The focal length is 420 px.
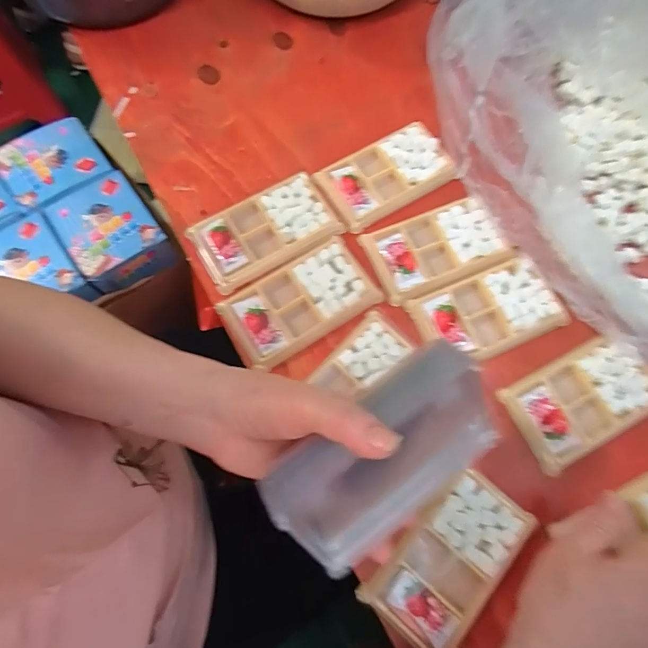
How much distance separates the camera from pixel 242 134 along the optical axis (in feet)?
1.505

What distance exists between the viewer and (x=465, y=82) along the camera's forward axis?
393 mm

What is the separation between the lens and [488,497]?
1.135ft

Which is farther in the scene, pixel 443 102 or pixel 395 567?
pixel 443 102

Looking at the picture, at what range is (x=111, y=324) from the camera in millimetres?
300

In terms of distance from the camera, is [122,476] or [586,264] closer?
[122,476]

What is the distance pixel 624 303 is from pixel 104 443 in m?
0.472

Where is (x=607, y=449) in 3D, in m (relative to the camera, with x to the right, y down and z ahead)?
(0.252, 0.112, 0.371)

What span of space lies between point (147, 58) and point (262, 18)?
146 mm

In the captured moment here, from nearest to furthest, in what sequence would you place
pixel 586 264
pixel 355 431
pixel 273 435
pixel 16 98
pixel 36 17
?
pixel 355 431 < pixel 273 435 < pixel 586 264 < pixel 16 98 < pixel 36 17

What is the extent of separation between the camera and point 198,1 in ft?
1.681

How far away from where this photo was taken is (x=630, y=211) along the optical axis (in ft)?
1.432

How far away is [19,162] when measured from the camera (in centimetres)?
75.0

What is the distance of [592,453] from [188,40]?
612mm

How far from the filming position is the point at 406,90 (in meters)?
0.488

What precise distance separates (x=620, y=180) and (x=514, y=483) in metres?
0.338

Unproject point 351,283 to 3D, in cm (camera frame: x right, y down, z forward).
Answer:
(2.7, -3.9, 40.0)

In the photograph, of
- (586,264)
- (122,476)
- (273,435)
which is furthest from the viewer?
(586,264)

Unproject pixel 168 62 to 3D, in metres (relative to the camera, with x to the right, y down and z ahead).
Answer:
(-0.182, -0.307, 0.489)

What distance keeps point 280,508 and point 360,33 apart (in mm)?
523

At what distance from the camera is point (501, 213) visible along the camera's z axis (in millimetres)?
402

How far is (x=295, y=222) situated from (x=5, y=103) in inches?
43.10

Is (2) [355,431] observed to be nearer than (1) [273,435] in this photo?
Yes
